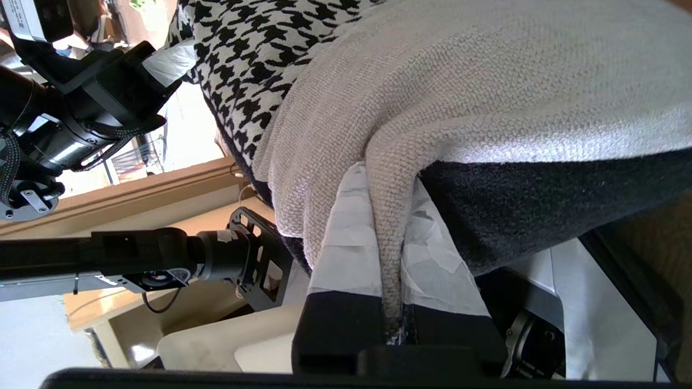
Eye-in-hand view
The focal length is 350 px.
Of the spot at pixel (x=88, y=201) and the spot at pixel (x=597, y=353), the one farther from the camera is the spot at pixel (x=88, y=201).
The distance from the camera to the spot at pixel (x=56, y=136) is 32.6 cm.
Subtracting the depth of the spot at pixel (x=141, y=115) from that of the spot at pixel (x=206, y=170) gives 149.9 cm.
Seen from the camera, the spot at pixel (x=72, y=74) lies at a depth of 30.5 cm.
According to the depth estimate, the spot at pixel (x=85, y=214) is 147.2 cm from the camera.
